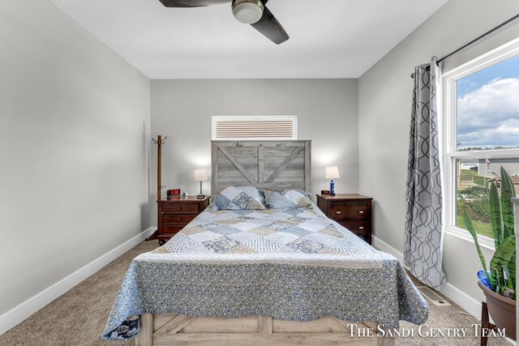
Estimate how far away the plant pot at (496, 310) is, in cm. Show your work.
Edges: (478, 281), (515, 340)
Actual size ≈ 37.3 cm
Size in pixels = √((515 − 478)² + (340 − 281)²) = 70 px
Focal length ≈ 240 px
Distance from the camera = focal length × actual size ÷ size in pixels = 240 × 37.3 ÷ 70 = 127.9 cm
